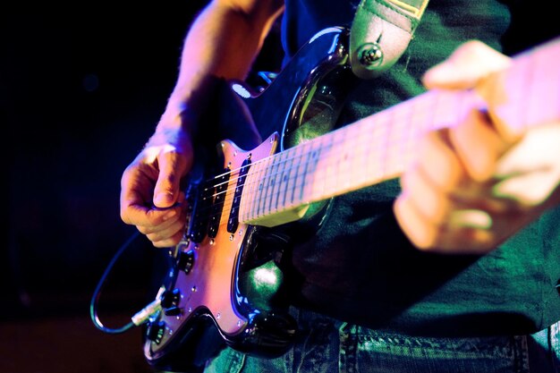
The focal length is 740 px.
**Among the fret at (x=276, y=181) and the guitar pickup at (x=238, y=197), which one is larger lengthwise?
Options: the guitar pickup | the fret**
the guitar pickup

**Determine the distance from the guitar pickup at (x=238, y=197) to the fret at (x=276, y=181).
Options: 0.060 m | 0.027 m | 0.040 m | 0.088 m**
0.088 m

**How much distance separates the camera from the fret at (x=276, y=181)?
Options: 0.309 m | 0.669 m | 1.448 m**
0.669 m

